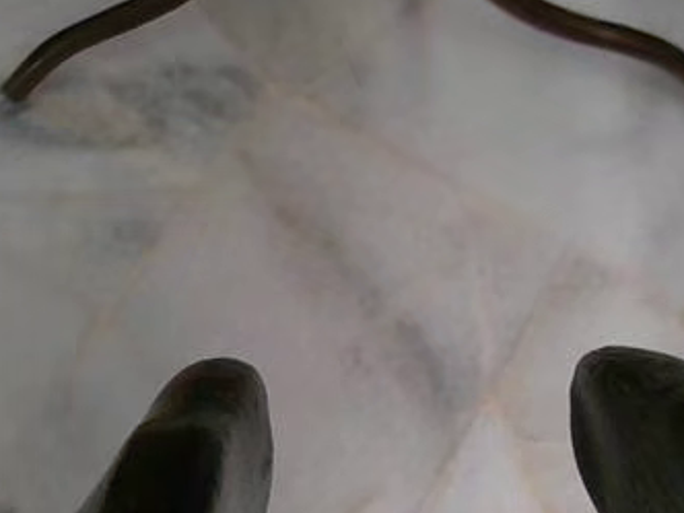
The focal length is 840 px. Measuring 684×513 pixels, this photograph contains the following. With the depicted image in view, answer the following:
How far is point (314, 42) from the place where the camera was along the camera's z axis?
0.77 m

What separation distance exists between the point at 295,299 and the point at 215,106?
192 mm

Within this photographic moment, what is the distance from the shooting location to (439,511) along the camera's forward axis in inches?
25.17

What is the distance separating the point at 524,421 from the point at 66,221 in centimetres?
42.1

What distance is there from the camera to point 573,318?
2.242 ft

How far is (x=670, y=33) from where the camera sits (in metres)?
0.77

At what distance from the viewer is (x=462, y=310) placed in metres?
0.69

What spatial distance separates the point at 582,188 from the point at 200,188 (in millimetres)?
327

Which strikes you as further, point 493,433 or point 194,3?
point 194,3

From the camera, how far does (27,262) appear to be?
710 millimetres

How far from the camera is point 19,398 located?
0.67 m

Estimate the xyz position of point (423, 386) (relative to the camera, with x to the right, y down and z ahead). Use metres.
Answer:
(0.066, 0.107, 0.670)

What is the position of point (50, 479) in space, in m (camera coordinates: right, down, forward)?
(-0.235, 0.180, 0.655)

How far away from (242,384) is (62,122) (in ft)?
2.32

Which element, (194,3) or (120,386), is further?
(194,3)

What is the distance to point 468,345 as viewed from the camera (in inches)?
26.74

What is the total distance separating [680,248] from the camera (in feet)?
2.29

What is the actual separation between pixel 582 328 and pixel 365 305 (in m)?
0.18

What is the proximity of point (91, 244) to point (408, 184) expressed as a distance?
0.28 meters

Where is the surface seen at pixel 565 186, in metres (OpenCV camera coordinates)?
(0.191, -0.058, 0.717)
